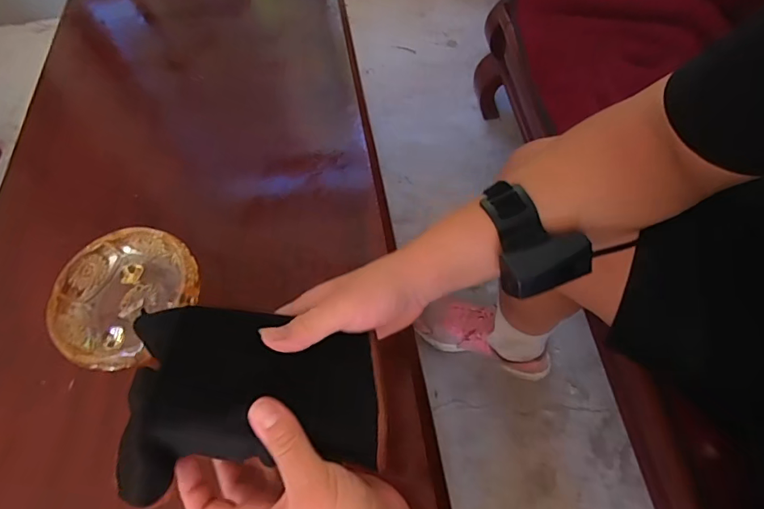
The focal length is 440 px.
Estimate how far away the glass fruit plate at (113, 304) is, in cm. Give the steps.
Opposite edges: (48, 299), (198, 299)
Actual size: about 16.0 cm
Size in pixels = 198 - 48 = 150 px
Depth = focal length * actual size / size in pixels = 440 * 16.0 / 150 = 46.9 cm
